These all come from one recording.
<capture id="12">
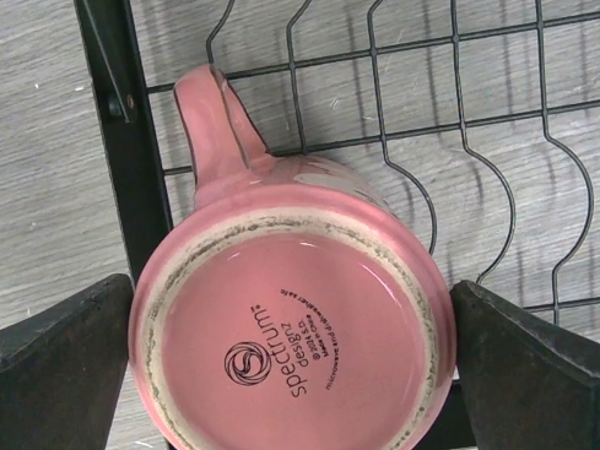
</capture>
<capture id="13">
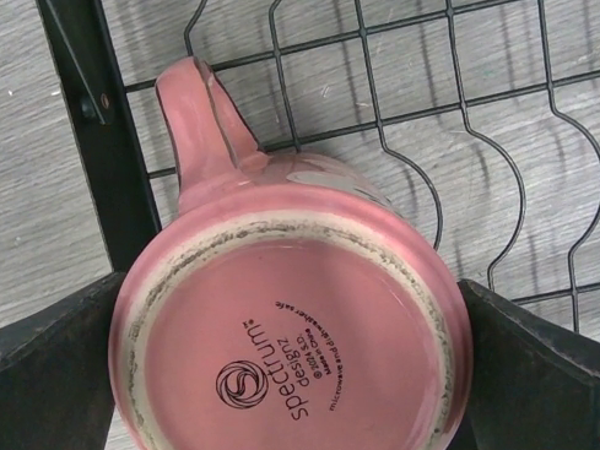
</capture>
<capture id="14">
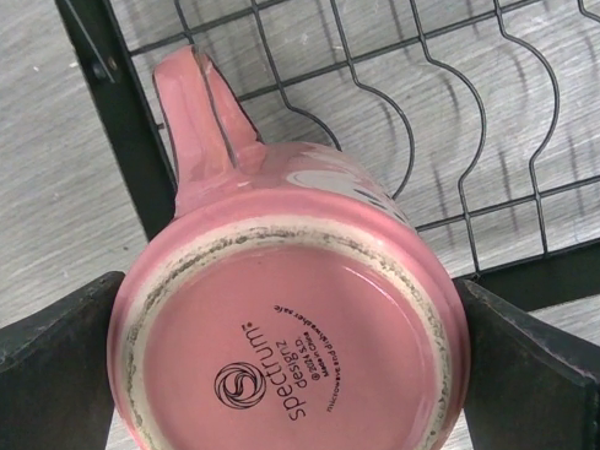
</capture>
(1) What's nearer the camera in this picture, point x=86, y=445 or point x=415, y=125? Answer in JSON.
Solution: {"value": "point x=86, y=445"}
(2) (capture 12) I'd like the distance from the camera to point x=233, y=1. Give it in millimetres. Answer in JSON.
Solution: {"value_mm": 246}
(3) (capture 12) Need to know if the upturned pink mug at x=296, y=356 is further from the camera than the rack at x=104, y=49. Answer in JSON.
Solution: {"value": false}
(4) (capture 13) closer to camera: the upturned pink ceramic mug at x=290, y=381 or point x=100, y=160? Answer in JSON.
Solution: {"value": "upturned pink ceramic mug at x=290, y=381"}
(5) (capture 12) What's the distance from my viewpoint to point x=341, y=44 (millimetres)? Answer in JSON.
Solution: {"value_mm": 250}
